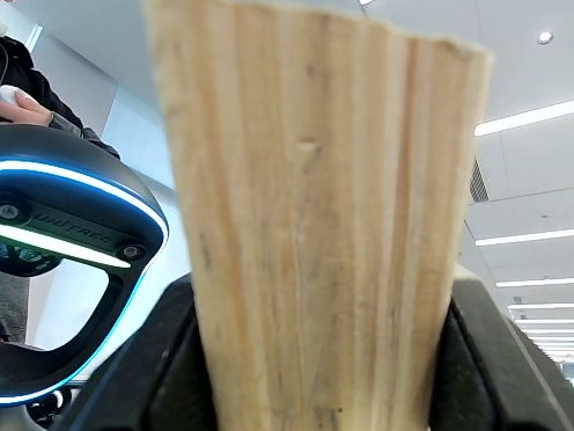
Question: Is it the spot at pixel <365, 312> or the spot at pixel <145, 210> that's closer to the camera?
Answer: The spot at pixel <365, 312>

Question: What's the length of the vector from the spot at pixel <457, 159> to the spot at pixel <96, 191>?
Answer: Around 8 inches

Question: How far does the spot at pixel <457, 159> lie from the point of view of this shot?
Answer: Around 2 inches

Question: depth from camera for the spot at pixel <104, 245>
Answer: Around 9 inches

